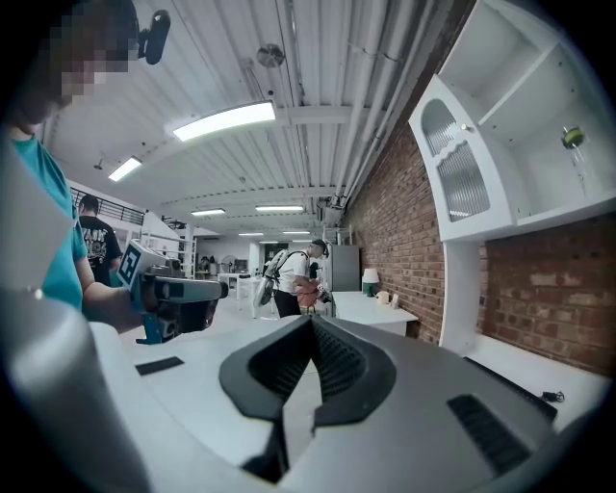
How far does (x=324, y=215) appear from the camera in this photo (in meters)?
4.158

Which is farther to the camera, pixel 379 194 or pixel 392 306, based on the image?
pixel 379 194

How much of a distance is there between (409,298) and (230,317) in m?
3.228

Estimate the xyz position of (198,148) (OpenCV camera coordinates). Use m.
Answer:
(-1.812, -1.621, 1.748)

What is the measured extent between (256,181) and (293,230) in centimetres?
193.4

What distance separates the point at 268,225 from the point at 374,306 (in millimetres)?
3978

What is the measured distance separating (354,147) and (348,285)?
214.5 cm

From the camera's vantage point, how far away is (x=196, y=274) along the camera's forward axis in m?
4.565

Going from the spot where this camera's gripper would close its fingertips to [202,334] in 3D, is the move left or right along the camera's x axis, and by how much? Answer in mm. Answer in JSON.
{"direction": "left", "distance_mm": 1780}

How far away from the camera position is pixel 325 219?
4.272 metres

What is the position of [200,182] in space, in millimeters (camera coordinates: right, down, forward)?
(-2525, -1522, 2723)

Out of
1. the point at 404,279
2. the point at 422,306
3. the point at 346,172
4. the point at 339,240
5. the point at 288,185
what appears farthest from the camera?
the point at 288,185

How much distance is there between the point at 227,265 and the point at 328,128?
4947mm

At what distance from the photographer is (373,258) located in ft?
6.596

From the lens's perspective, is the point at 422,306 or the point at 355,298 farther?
the point at 355,298

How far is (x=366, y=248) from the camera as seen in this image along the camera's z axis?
2.340 m

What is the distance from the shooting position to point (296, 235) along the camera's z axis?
467.4 centimetres

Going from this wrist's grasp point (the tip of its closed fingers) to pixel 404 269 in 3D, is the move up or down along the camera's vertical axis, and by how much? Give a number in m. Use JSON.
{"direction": "down", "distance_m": 0.141}

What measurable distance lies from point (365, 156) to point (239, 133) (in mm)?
1777

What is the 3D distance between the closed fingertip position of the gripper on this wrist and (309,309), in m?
3.703

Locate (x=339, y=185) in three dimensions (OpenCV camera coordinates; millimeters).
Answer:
(499, -1095, 2384)

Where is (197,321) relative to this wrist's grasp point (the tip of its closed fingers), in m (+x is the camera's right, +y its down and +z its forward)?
(-0.175, 0.064, 0.080)

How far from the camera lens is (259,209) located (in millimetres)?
3518

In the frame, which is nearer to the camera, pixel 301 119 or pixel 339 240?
pixel 301 119

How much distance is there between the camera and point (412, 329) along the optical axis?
101.7cm

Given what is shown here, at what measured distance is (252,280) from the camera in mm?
2954

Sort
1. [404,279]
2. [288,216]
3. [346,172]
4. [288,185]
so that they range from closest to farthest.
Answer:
[404,279]
[346,172]
[288,185]
[288,216]
